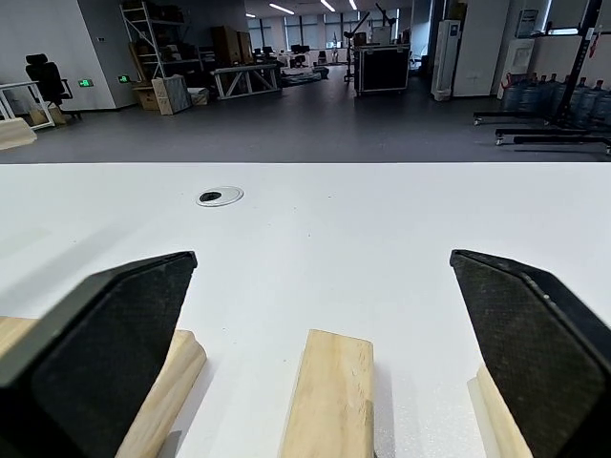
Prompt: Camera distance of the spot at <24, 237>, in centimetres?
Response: 32.9

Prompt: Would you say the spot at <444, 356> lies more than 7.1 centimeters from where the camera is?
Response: Yes.

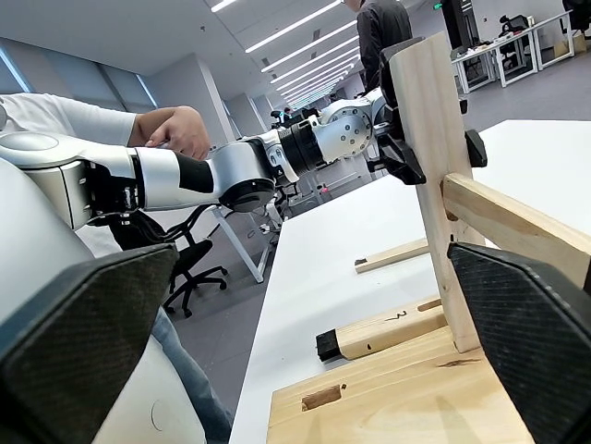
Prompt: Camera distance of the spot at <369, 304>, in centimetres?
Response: 36.1

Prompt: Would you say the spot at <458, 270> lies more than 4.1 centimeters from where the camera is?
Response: Yes.

